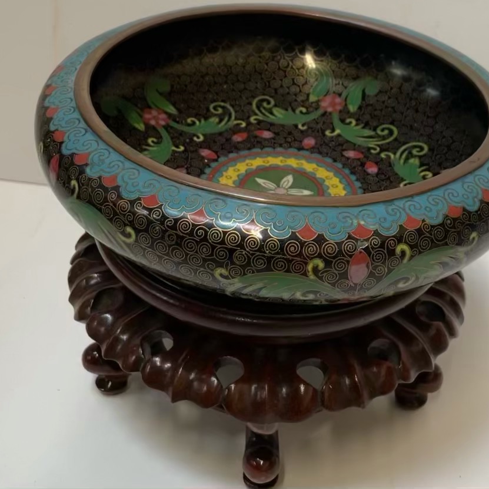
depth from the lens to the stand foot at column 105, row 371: 53 centimetres
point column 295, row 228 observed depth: 41 centimetres
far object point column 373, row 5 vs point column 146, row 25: point column 373, row 5
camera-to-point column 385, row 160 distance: 59 centimetres
